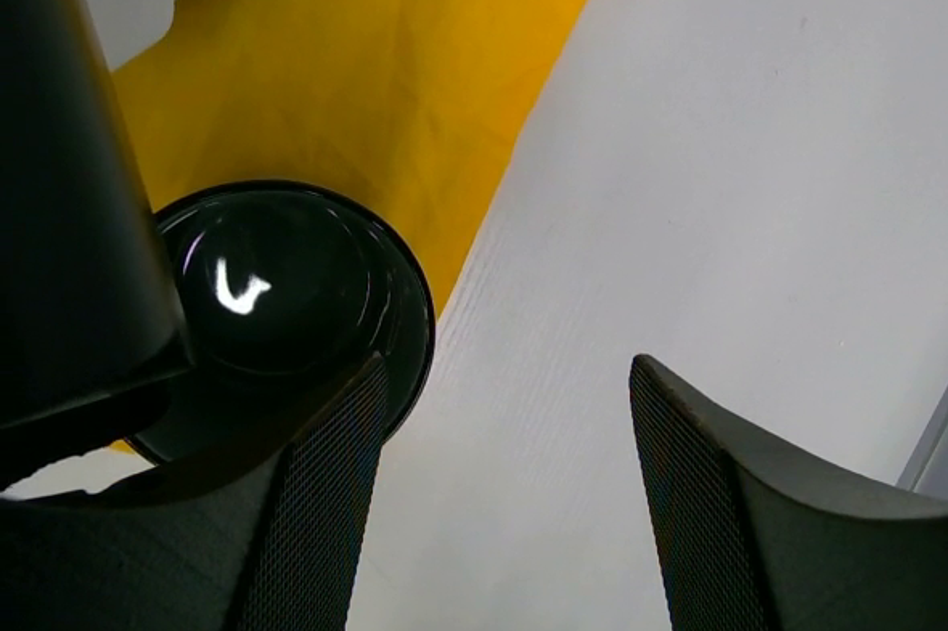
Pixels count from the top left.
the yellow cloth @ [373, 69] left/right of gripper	left
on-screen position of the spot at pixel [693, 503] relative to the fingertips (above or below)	below
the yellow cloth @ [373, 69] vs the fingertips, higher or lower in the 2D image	higher
